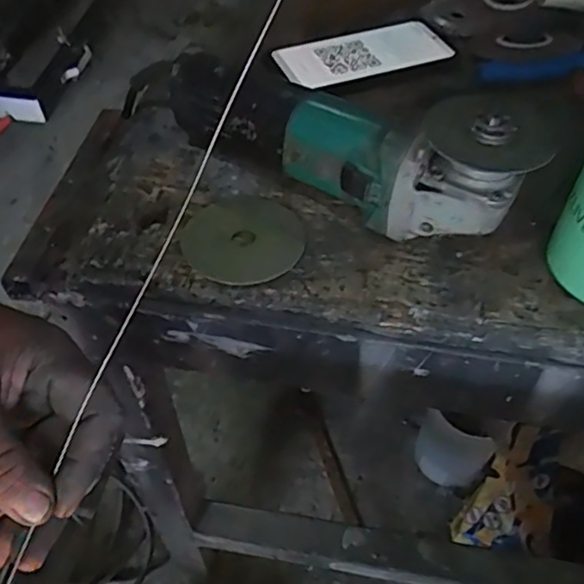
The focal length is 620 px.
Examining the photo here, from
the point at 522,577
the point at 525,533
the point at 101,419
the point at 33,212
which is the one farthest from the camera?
the point at 33,212

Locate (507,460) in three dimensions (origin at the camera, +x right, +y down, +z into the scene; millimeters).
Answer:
(347, 272, 1003)

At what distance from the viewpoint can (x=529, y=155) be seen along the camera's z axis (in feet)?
1.127

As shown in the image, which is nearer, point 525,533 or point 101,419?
point 101,419

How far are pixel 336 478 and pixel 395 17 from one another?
768 mm

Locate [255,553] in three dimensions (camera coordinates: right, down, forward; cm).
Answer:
(-4.6, 33.3, 79.1)

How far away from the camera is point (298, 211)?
44.0 cm

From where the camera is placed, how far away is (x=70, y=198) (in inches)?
17.79

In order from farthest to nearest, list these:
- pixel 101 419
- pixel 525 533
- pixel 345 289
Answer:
pixel 525 533
pixel 345 289
pixel 101 419

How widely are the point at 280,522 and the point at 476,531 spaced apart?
36.6cm

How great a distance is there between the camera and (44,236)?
17.02 inches

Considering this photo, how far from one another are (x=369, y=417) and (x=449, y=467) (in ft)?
0.545

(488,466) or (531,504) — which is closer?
(531,504)

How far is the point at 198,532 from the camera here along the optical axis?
78.8cm

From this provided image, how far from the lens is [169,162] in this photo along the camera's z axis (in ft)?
1.555

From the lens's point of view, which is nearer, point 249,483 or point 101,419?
point 101,419

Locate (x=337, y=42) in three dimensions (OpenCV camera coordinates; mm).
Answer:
(40, -221, 555)

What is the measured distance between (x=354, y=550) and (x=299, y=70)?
0.568 metres

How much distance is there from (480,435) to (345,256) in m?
0.589

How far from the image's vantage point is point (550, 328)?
383 mm

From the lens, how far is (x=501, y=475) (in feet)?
3.288

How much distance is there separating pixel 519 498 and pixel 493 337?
645mm

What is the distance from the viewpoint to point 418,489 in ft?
3.463
